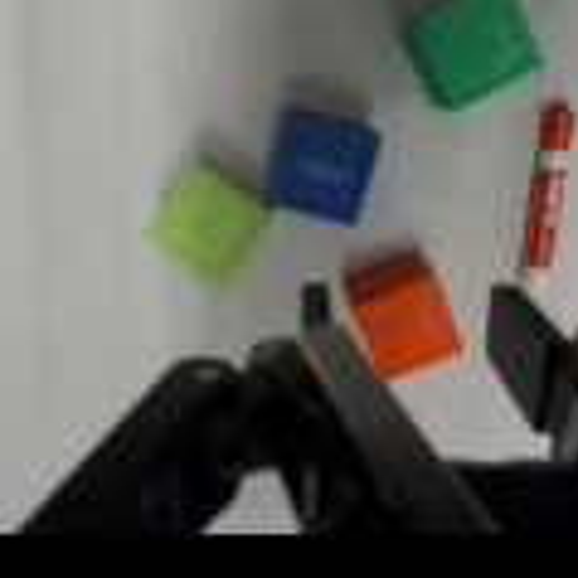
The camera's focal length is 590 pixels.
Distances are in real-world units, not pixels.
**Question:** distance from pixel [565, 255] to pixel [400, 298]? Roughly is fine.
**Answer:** 13 cm.

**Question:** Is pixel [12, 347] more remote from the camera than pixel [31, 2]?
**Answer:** Yep.

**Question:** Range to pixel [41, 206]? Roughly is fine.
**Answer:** 39 cm.

